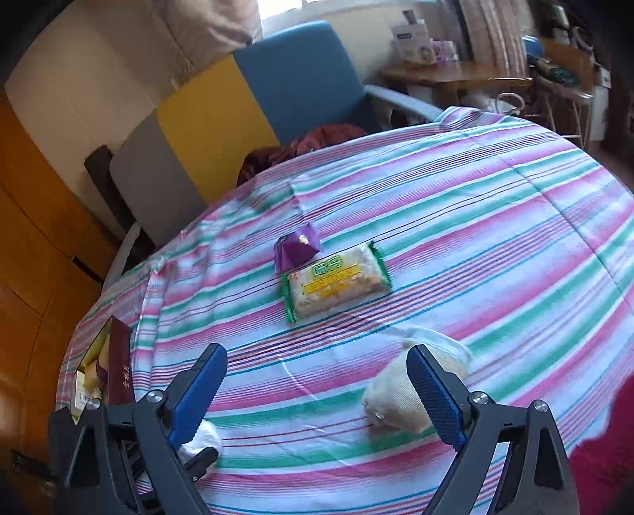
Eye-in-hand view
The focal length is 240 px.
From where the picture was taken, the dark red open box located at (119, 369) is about 26.5 centimetres away.
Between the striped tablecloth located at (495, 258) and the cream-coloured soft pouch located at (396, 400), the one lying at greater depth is the striped tablecloth.
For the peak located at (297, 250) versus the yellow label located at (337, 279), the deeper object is the peak.
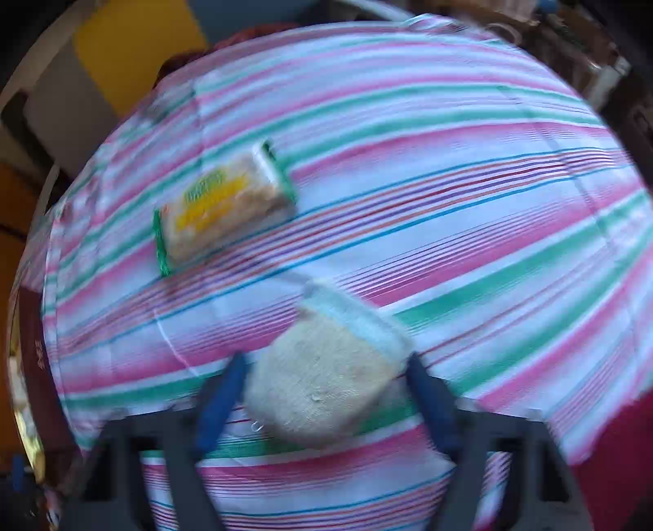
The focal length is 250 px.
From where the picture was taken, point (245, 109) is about 19.1 centimetres away.
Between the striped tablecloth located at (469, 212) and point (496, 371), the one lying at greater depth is the striped tablecloth located at (469, 212).
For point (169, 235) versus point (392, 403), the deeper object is point (169, 235).
